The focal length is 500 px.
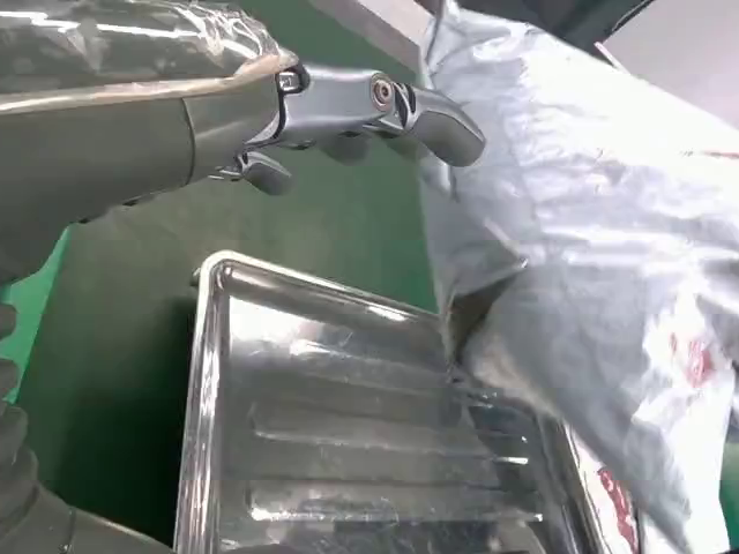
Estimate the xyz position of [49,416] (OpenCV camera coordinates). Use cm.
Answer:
(-19.6, 8.5, 29.4)

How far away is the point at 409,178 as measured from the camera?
2.336 ft

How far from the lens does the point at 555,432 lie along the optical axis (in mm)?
469

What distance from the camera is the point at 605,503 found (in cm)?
56.3

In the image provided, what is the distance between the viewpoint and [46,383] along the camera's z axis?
301 mm

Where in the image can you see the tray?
(338, 416)

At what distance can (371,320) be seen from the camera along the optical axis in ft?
1.273

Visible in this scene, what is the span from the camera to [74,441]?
0.297 m

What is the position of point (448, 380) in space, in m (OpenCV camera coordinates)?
(0.065, 0.085, 0.418)

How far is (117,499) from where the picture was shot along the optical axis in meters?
0.298

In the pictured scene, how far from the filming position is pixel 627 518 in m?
0.581
